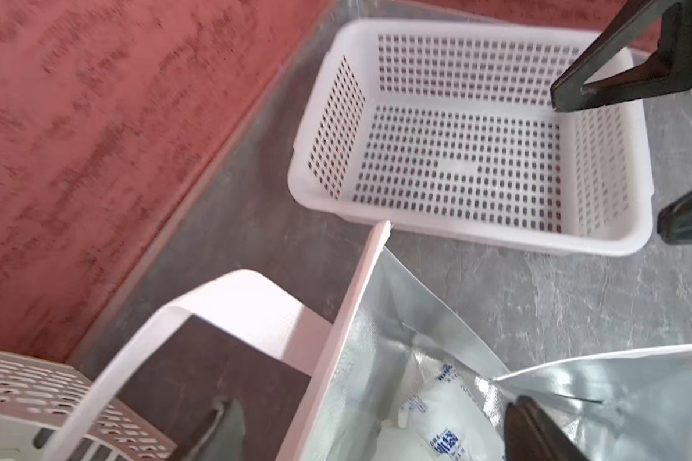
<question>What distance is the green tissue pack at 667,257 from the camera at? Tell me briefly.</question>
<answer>No green tissue pack in view, so I can't say.</answer>
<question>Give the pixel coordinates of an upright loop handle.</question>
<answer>243,296</answer>
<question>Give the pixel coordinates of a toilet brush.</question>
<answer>I'd need a view that shows the toilet brush, and this one doesn't.</answer>
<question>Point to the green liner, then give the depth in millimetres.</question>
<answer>No green liner in view, so I can't say.</answer>
